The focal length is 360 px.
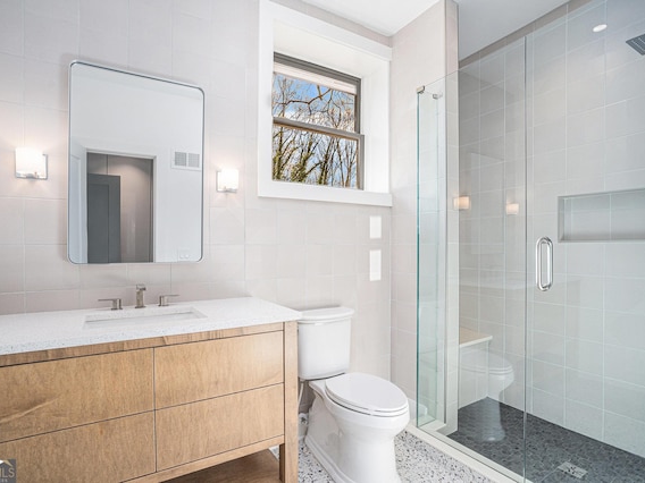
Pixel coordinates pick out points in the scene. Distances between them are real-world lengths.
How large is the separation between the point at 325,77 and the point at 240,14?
0.89 meters

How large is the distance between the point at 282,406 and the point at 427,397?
1117 millimetres

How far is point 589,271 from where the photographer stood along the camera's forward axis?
1.78 m

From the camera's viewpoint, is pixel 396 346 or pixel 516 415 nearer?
pixel 516 415

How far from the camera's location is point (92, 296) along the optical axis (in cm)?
163

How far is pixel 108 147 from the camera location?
5.47 feet

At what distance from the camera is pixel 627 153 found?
5.46ft

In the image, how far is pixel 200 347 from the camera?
1.37 meters

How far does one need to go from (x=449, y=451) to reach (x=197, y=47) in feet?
8.57

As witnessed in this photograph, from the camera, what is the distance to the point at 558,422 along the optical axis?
1789 millimetres

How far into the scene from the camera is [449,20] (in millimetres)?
2299

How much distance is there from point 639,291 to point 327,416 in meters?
1.60

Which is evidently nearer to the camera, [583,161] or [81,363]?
[81,363]

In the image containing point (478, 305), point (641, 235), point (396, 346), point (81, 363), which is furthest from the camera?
point (396, 346)

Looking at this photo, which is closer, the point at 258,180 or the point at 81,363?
the point at 81,363

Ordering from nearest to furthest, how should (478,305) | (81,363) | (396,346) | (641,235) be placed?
(81,363) < (641,235) < (478,305) < (396,346)

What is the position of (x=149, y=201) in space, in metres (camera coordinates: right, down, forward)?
(-0.86, -0.20, 1.75)

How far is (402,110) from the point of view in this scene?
2.57 metres

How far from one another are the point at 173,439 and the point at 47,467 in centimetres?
39

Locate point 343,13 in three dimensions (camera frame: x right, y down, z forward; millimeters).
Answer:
(135, -1515, 2391)

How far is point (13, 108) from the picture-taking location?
1.48 meters

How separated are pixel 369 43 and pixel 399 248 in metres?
1.46

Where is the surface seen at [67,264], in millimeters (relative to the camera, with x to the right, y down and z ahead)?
(-1160, 106, 1588)
